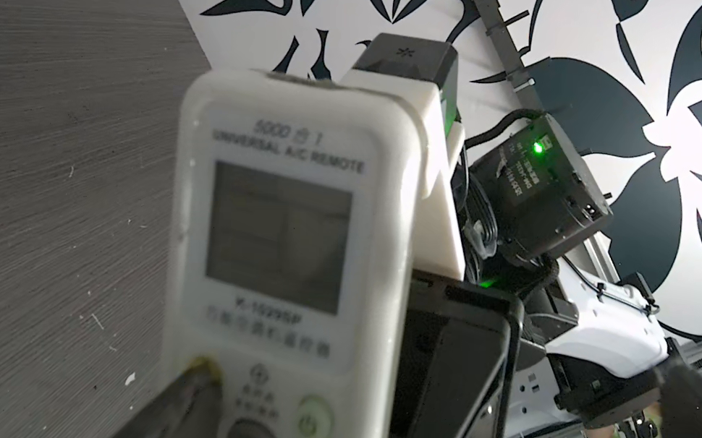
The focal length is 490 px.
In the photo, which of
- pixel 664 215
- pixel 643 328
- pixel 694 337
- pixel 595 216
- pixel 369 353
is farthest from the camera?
pixel 694 337

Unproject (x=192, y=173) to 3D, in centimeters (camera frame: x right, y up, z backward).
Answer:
(-2.6, 0.8, -8.9)

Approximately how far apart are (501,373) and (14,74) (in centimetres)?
52.6

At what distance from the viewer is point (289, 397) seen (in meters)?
0.090

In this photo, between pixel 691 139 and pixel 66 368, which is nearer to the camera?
pixel 66 368

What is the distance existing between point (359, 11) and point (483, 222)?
2.110 ft

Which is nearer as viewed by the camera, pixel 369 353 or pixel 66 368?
pixel 369 353

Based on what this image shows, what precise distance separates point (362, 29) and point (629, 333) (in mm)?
597

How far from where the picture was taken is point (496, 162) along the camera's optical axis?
0.227m

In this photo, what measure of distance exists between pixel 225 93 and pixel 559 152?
0.172m

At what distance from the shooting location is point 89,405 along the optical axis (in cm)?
47.3

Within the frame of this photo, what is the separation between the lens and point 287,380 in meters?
0.090

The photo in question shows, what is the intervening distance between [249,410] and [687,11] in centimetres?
84.4

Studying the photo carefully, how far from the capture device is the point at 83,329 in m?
0.487

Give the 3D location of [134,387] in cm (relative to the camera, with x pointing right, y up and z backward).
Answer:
(-18.6, -13.3, -51.4)

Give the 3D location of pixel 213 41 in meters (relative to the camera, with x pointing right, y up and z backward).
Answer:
(-0.234, 0.296, -0.860)

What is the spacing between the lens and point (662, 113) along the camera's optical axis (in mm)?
706

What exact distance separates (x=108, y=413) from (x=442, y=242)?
1.359 feet

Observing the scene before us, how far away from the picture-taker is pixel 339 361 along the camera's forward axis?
0.279ft

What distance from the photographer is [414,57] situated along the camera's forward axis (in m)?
0.140

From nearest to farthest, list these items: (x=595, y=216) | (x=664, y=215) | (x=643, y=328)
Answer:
(x=595, y=216)
(x=643, y=328)
(x=664, y=215)

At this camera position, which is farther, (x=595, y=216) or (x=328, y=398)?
(x=595, y=216)

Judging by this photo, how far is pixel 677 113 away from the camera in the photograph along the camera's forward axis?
69.9 cm
